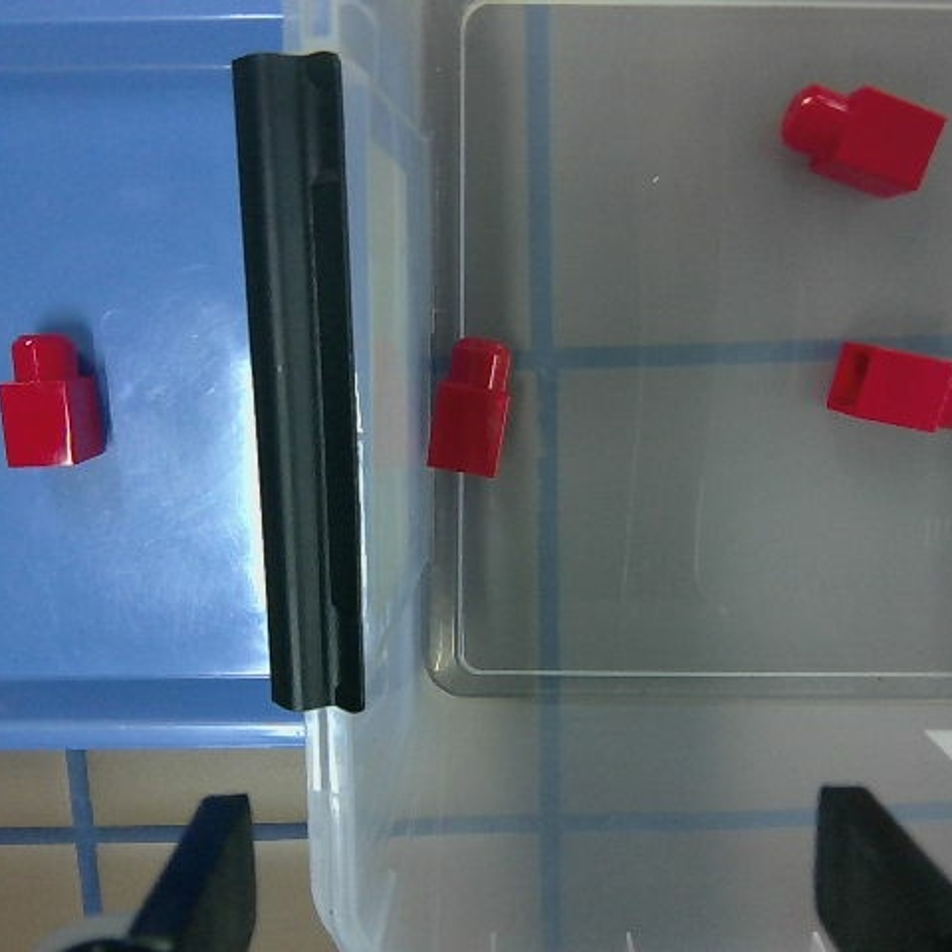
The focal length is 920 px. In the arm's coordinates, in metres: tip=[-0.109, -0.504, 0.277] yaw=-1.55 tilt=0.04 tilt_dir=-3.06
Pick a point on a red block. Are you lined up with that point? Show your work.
Red block: pixel (869, 139)
Spot straight below the gripper: (486, 513)
Offset right in the image ≈ 0.156 m
Offset up in the image ≈ 0.157 m
Image right, in the arm's axes = (cos(yaw), sin(yaw)) = (cos(-1.55), sin(-1.55)) = (0.021, -1.000)
Image up, in the arm's axes = (-sin(yaw), cos(yaw)) = (1.000, 0.021)
Move = offset right · image right + offset up · image up = 0.156 · (0.021, -1.000) + 0.157 · (1.000, 0.021) = (0.160, -0.153) m
Target = tip + move = (-0.109, -0.504) + (0.160, -0.153) = (0.051, -0.657) m
Distance to move = √(0.160² + (-0.153)²) = 0.221 m
Lined up (within 0.02 m)? 0.221 ≥ 0.02, so no
